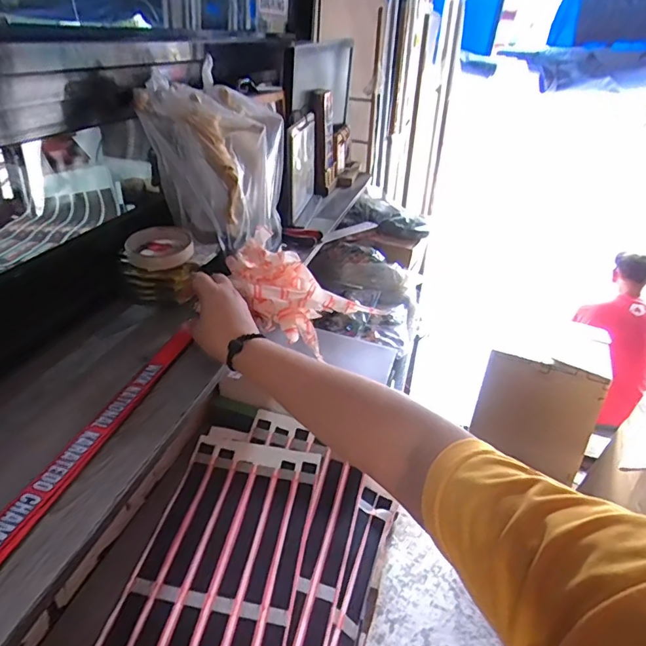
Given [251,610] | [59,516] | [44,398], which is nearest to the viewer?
[59,516]

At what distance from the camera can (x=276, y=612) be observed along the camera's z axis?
601 mm

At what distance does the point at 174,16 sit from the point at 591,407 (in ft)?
5.939

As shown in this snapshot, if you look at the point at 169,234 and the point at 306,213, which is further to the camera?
the point at 306,213

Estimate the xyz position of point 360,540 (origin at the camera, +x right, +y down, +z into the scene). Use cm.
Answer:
(5.6, 32.3, 71.6)

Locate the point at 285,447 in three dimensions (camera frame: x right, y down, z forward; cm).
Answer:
(-6.3, 21.0, 81.1)

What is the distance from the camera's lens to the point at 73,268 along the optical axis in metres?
0.689

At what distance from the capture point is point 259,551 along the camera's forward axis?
675 mm

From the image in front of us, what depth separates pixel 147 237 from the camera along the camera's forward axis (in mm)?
703

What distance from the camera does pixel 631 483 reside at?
1.337m

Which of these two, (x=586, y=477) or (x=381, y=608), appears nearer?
(x=381, y=608)

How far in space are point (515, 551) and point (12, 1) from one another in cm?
206.9

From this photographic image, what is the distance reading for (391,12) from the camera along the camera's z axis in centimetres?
140.8

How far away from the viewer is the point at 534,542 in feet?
0.943

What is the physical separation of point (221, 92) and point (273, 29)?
0.807 metres

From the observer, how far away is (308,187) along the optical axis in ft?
3.779

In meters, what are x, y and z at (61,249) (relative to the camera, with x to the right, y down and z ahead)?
(-0.373, -0.105, 0.690)

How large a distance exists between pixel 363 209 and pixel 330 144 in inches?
7.81

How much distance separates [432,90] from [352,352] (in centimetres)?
101.5

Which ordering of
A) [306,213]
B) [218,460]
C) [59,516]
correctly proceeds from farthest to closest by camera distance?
[306,213]
[218,460]
[59,516]

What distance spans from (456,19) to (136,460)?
1.491m

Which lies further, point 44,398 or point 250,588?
point 250,588

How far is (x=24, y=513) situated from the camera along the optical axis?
1.231ft
